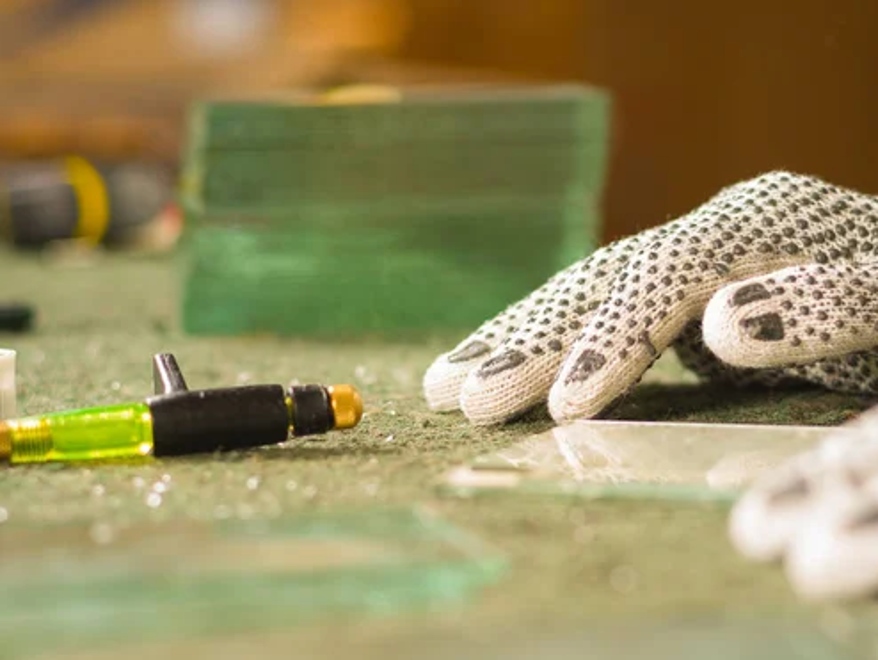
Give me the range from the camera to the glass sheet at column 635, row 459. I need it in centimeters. 63.7 centimeters
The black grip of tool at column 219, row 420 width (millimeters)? 18 millimeters
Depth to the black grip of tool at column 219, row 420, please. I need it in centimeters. 65.2 centimeters
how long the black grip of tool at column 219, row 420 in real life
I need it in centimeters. 4.1 centimeters
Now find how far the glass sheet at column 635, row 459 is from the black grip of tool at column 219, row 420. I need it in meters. 0.127 meters
